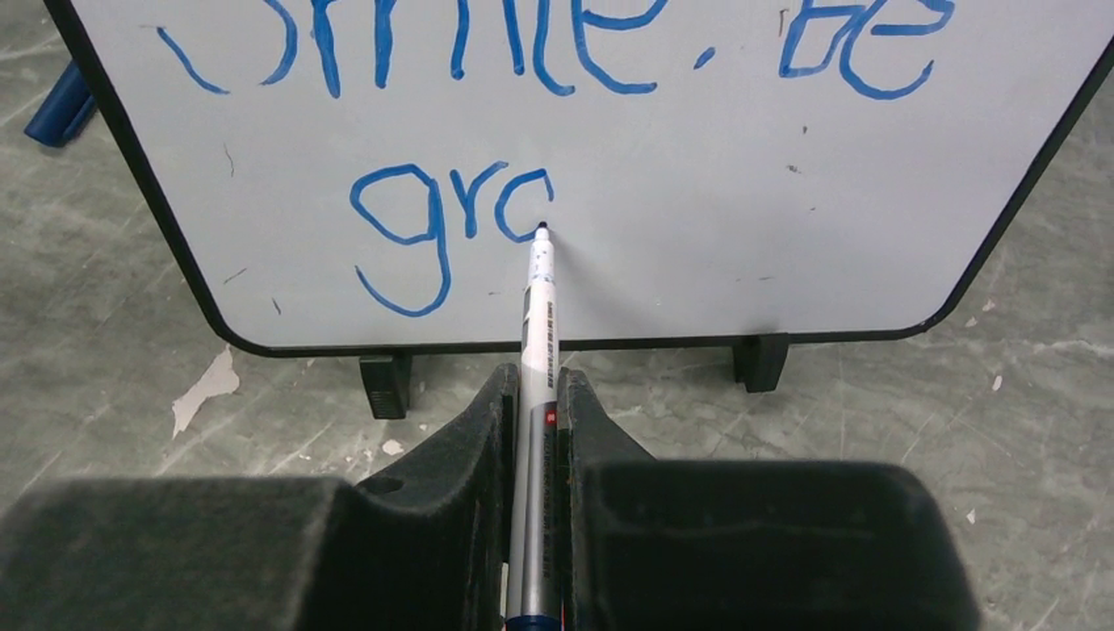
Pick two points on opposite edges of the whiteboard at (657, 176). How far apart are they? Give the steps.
Physical span ≈ 29.4 cm
Endpoints: (138, 176), (1024, 176)
Apparent span = 1024 − 138 = 886 px
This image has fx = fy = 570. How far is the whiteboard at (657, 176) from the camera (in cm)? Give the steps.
Depth = focal length × physical span / apparent span = 570 × 29.4 / 886 = 18.9 cm
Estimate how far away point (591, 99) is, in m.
0.169
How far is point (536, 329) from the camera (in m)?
0.155
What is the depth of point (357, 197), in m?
0.185
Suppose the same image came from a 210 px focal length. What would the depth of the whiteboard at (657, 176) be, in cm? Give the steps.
Depth = focal length × physical span / apparent span = 210 × 29.4 / 886 = 7.0 cm
